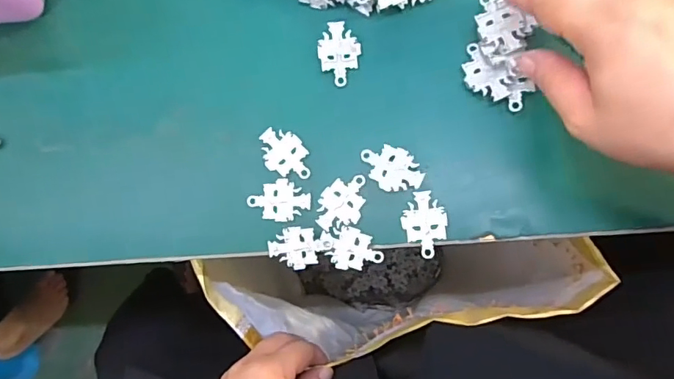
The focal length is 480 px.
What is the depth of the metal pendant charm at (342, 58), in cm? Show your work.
Edge pixels: (340, 20), (340, 88)
Actual span: about 4.1 cm
Span in the image = 88 - 20 = 68 px
Distance from the camera = focal length * actual span / span in the image = 480 * 4.1 / 68 = 28.9 cm
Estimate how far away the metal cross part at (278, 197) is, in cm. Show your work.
Edge pixels: (247, 200), (311, 200)
Actual span: about 3.9 cm
Span in the image = 311 - 247 = 64 px
Distance from the camera = focal length * actual span / span in the image = 480 * 3.9 / 64 = 29.2 cm
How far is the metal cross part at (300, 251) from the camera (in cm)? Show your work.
Edge pixels: (268, 249), (326, 249)
Actual span: about 3.5 cm
Span in the image = 326 - 268 = 58 px
Distance from the camera = focal length * actual span / span in the image = 480 * 3.5 / 58 = 29.0 cm
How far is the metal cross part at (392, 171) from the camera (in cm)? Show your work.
Edge pixels: (368, 174), (425, 174)
Actual span: about 3.4 cm
Span in the image = 425 - 368 = 57 px
Distance from the camera = focal length * actual span / span in the image = 480 * 3.4 / 57 = 28.6 cm
